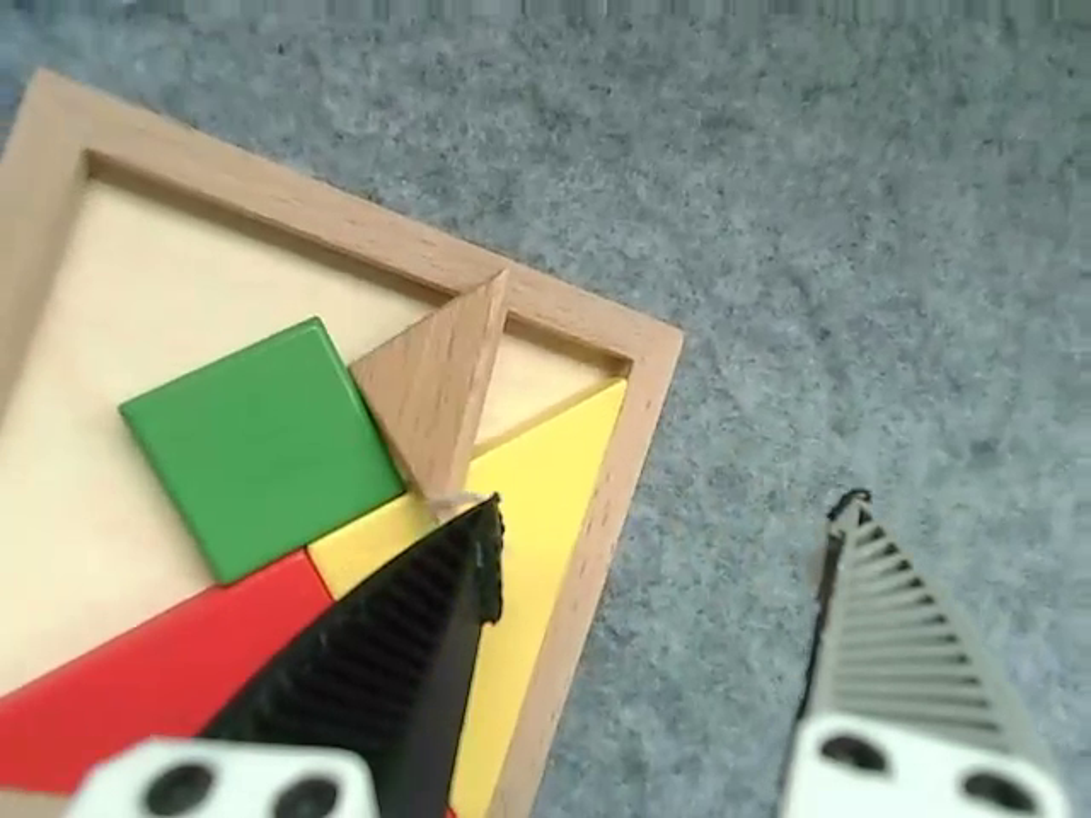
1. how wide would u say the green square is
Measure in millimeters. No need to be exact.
~35 millimetres
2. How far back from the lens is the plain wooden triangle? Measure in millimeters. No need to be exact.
~131 millimetres
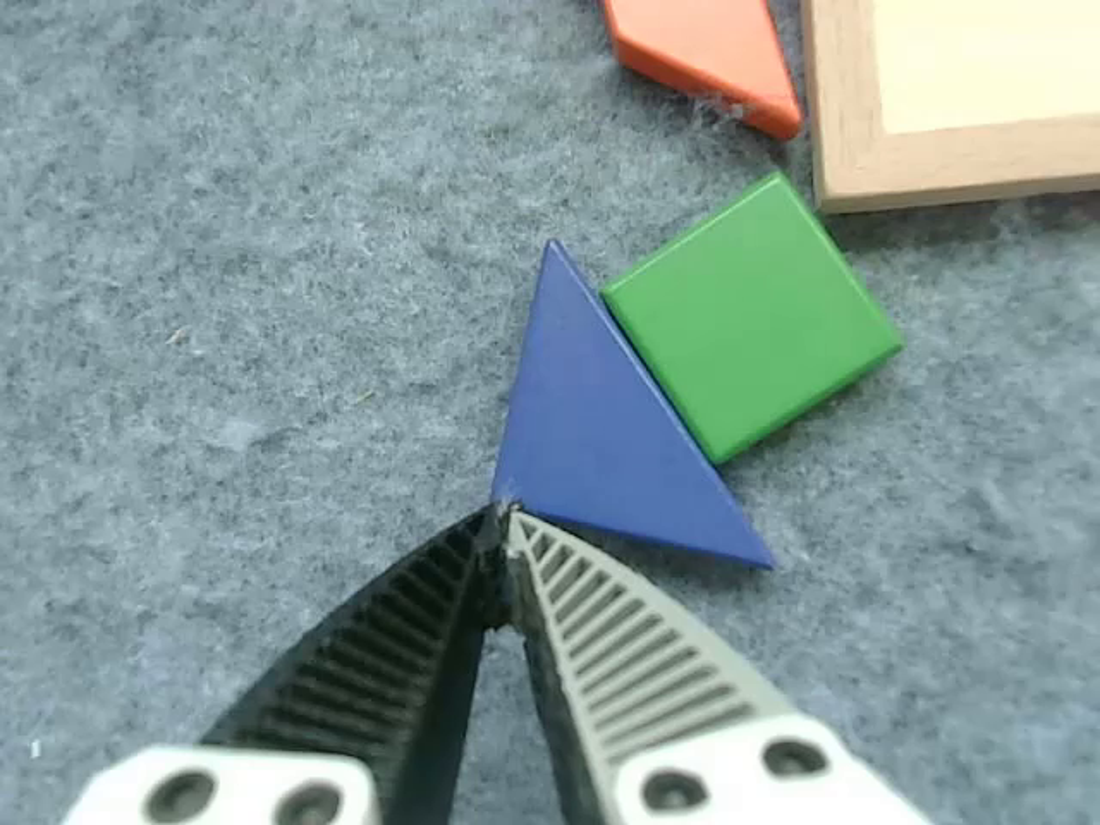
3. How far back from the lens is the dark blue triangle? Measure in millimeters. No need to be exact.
~126 millimetres
